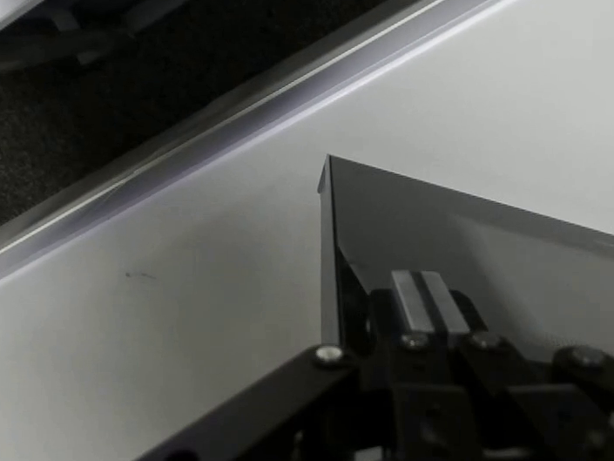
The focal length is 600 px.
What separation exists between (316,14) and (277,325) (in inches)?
36.31

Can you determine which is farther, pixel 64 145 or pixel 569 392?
pixel 64 145

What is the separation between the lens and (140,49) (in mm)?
1232

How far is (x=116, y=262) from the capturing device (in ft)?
1.344

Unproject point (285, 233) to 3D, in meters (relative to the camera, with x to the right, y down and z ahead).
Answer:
(-0.015, 0.002, 0.399)

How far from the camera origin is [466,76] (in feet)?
1.187

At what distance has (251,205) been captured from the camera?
393 millimetres

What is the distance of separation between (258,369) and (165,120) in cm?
94.7

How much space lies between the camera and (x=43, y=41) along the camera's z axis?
2.732 ft

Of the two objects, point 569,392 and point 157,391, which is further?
point 157,391

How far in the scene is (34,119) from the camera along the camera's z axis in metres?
1.290

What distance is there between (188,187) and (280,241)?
7.1 centimetres

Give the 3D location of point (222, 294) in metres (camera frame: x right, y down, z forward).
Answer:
(-0.059, 0.045, 0.416)

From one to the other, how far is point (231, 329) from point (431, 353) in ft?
1.049

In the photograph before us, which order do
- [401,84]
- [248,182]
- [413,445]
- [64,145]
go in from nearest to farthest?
[413,445] < [401,84] < [248,182] < [64,145]

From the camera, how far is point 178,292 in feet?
1.367

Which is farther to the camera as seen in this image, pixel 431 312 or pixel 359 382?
pixel 431 312

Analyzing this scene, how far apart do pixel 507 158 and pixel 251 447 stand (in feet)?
1.070

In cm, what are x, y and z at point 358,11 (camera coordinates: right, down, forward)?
(10.2, -43.5, 119.6)

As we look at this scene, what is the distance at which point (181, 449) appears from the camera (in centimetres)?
9.2

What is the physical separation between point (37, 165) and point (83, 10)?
0.393 m

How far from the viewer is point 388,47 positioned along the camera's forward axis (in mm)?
453

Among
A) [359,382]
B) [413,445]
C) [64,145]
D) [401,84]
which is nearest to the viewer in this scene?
[413,445]
